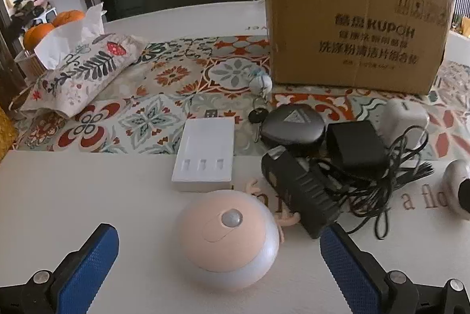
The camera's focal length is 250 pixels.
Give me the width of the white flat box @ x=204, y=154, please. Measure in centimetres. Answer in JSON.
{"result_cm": 4.9}

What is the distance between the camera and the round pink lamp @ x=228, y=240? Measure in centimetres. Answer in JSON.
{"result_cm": 13.6}

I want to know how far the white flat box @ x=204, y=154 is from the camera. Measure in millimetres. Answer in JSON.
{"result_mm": 206}

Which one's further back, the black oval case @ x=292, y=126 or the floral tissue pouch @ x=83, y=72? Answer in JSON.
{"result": "floral tissue pouch"}

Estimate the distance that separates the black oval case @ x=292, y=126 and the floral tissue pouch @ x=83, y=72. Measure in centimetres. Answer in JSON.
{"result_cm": 28.7}

